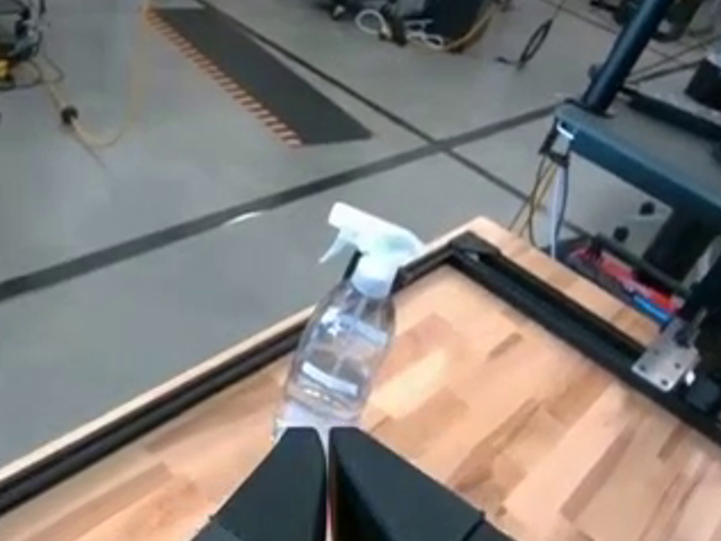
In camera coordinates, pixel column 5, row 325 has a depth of 1.87m.
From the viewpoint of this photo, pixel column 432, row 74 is 4.50m away.
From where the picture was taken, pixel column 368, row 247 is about 0.60m away.
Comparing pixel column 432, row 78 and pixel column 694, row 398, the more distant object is pixel column 432, row 78.
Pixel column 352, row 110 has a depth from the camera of 3.72m.
